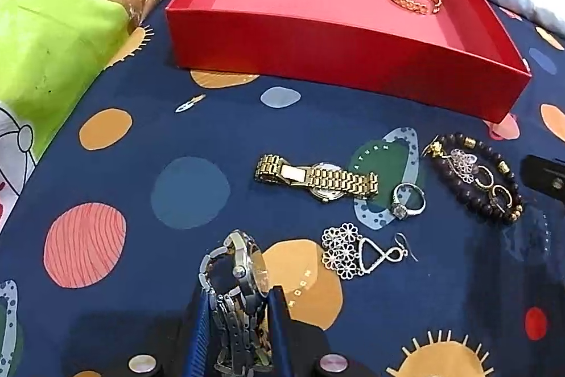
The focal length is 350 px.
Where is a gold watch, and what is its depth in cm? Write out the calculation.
Position in the image: (317, 175)
Opposite edges: (255, 170), (380, 192)
Apparent size = sqrt((380 - 255)**2 + (192 - 170)**2) = 127 px
Physical size ~ 6.6 cm
Distance from the camera = focal length * physical size / apparent size = 350 * 6.6 / 127 = 18.2 cm
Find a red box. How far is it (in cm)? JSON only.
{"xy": [342, 61], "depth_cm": 19.4}
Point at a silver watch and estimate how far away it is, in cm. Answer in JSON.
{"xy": [237, 286], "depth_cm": 11.8}
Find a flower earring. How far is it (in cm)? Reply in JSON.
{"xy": [354, 254], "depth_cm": 16.2}
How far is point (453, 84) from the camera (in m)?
0.183
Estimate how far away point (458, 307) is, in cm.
14.5
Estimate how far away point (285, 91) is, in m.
0.212
